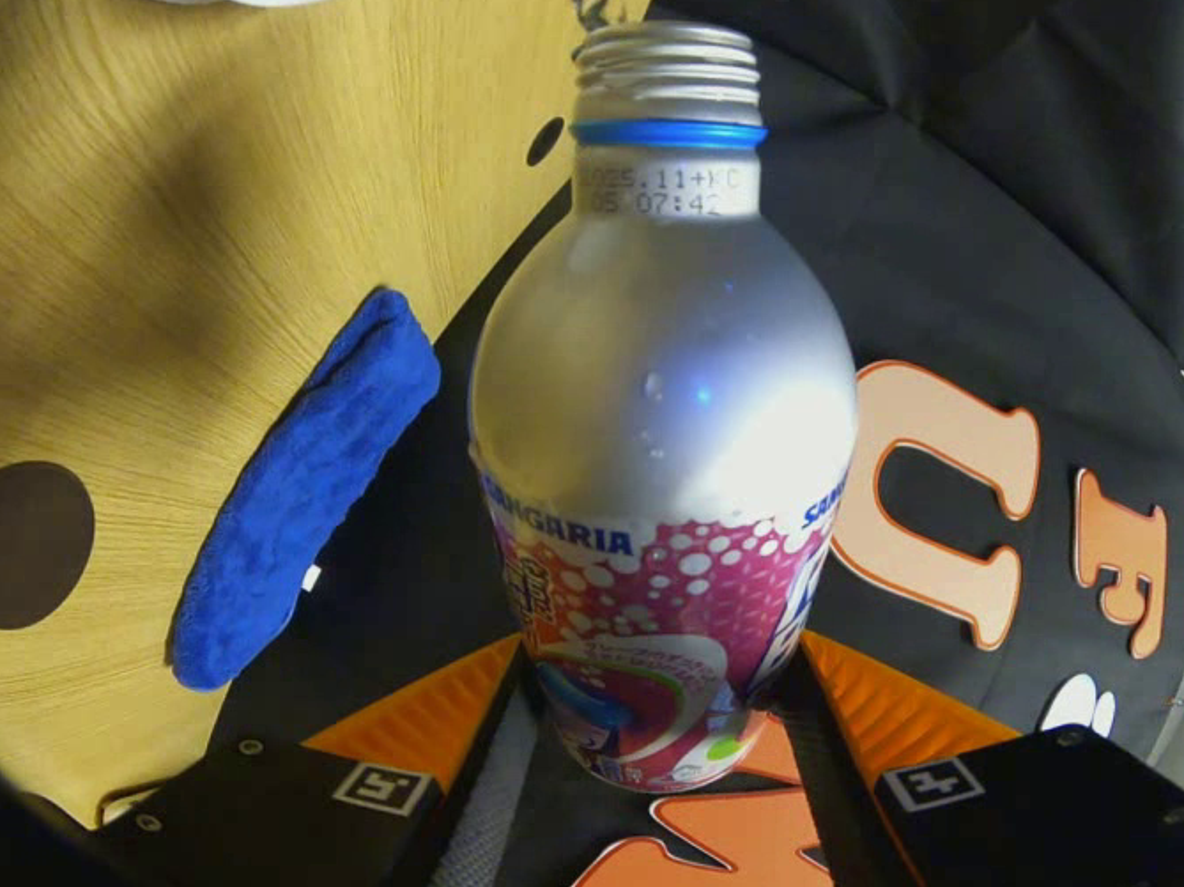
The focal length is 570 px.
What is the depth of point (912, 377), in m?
0.608
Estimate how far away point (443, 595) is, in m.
0.424
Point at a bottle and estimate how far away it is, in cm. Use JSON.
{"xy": [664, 404], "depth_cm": 7.1}
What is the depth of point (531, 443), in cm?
7.8
